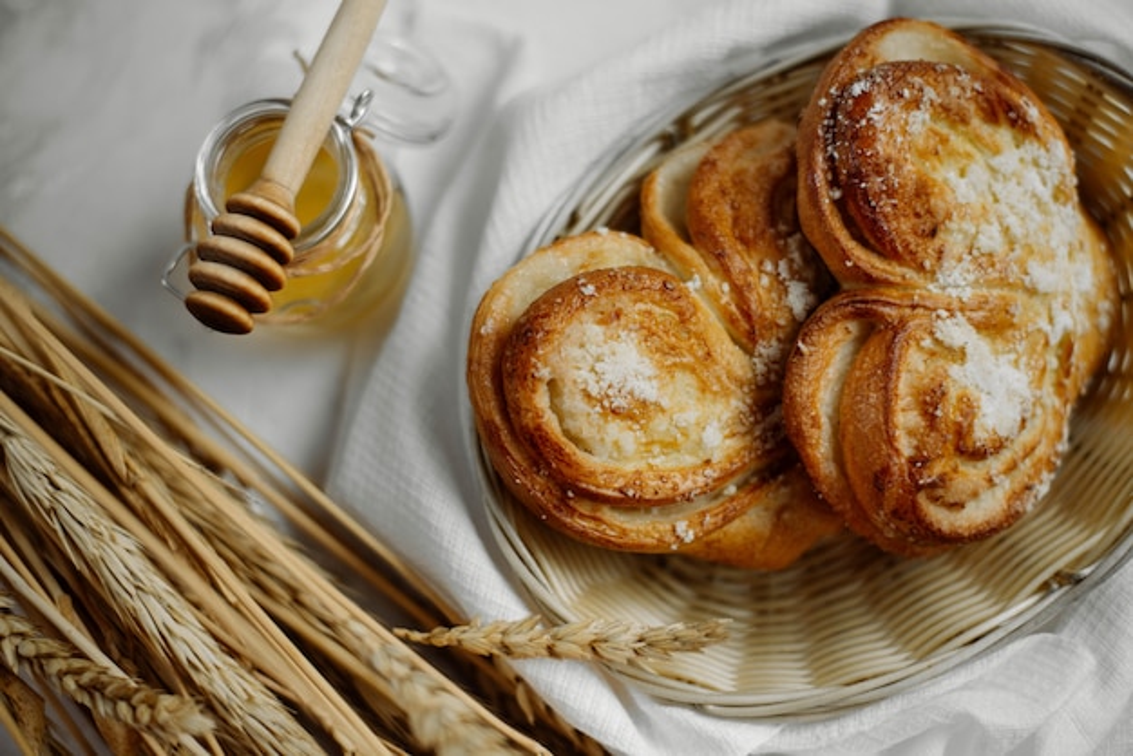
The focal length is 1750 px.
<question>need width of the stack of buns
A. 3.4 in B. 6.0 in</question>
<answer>B. 6.0 in</answer>
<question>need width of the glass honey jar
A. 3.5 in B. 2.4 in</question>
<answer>B. 2.4 in</answer>
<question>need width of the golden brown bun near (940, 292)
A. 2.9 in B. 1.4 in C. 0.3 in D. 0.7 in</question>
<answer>A. 2.9 in</answer>
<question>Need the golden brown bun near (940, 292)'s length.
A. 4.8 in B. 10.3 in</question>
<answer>A. 4.8 in</answer>
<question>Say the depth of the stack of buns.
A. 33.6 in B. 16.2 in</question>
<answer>B. 16.2 in</answer>
